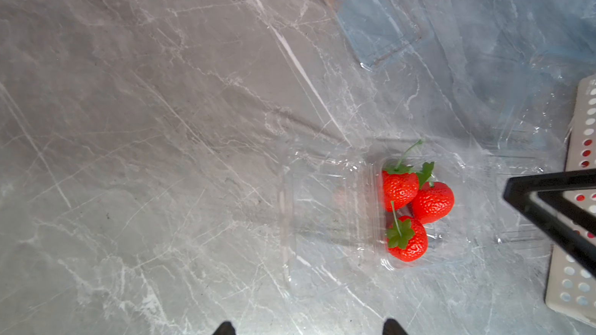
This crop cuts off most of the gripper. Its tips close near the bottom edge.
The forward distance from the fingertips along the approach axis to the strawberry seen at (406, 233) is 13.1 cm.
The left/right gap between the gripper fingers and the strawberry seen at (406, 233) measures 8.7 cm to the right.
